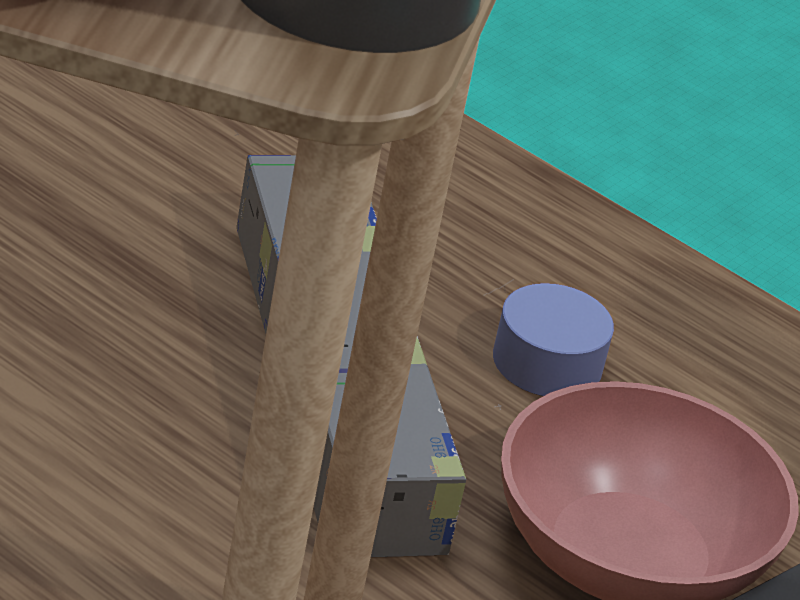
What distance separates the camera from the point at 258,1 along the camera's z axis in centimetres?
61.4

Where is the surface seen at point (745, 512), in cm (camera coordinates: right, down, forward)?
(12.4, 7.7, 97.6)

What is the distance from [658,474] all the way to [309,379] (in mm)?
375

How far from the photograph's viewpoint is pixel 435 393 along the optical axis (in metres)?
0.967

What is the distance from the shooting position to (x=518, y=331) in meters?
1.029

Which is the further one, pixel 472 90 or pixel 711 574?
pixel 472 90

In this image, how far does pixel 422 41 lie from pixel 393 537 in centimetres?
35.9

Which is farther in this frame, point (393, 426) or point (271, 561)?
point (393, 426)

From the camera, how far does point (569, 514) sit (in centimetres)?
97.8

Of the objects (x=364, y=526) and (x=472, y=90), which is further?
(x=472, y=90)

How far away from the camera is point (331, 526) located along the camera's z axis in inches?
33.88

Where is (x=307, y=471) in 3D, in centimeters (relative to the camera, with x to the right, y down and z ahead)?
(-2.3, 4.2, 66.1)

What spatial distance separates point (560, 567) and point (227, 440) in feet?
0.455

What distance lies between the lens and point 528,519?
92.5 centimetres

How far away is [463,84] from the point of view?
0.761 meters

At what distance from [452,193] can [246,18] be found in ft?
1.723

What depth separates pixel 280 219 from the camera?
103.7 centimetres

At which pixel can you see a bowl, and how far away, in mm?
(646,492), 993 mm
